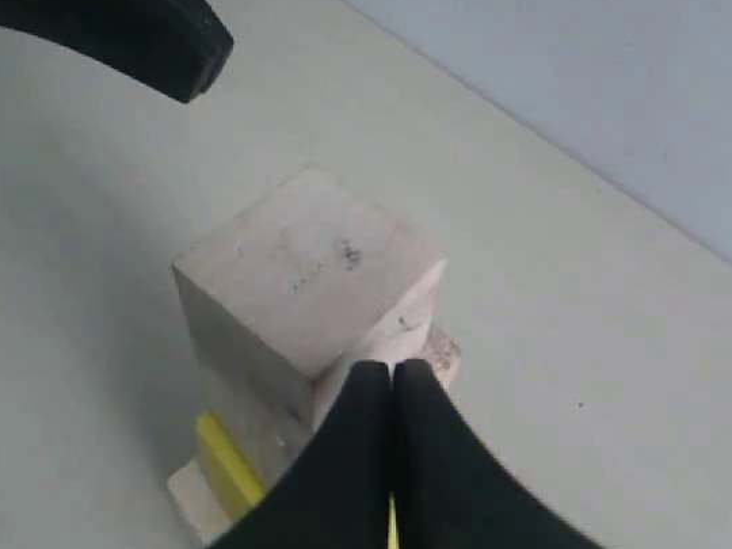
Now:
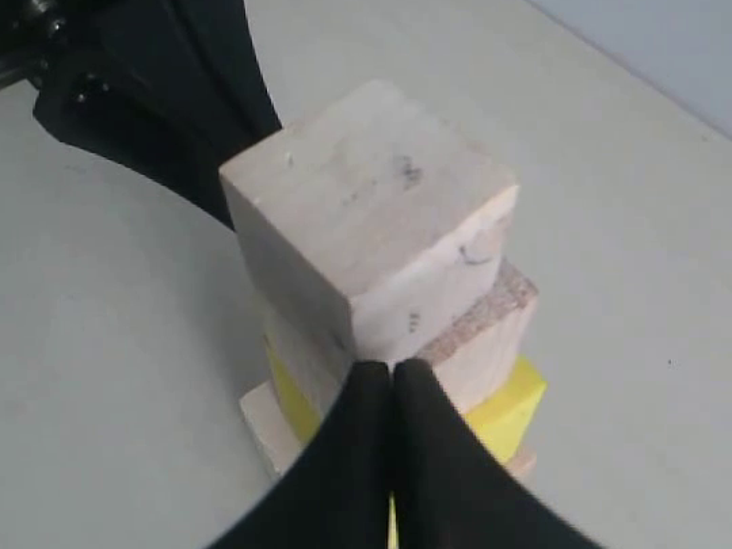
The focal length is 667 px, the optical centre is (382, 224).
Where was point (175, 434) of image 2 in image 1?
[96, 522]
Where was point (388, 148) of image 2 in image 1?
[328, 233]
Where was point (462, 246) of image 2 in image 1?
[401, 316]
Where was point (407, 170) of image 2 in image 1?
[347, 252]
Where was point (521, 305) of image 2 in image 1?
[446, 365]
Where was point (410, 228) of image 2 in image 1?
[356, 306]
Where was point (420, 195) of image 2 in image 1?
[362, 275]
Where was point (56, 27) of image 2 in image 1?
moved
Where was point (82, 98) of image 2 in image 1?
moved
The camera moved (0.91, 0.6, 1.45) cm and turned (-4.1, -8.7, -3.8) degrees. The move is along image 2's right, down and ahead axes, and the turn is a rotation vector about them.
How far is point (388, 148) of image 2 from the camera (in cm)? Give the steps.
In image 1: (328, 233)
Lens distortion: small
With the camera's turn undone = (328, 233) rotated by (4.1, 8.7, 3.8) degrees = (431, 185)
Shift in x = 431 - 388 = 43 px
Pixels from centre = 431 - 382 = 49 px
Depth = (focal length * move right - pixels from centre * move ahead) / shift = (667 * 0.91 - 49 * 1.45) / 43 = (606.97 - 71.05) / 43 = 535.92 / 43 = 12.5 cm
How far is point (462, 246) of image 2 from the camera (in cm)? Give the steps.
In image 1: (401, 316)
Lens distortion: small
With the camera's turn undone = (401, 316) rotated by (4.1, 8.7, 3.8) degrees = (498, 273)
Shift in x = 498 - 462 = 36 px
Pixels from centre = 498 - 382 = 116 px
Depth = (focal length * move right - pixels from centre * move ahead) / shift = (667 * 0.91 - 116 * 1.45) / 36 = (606.97 - 168.2) / 36 = 438.77 / 36 = 12.2 cm
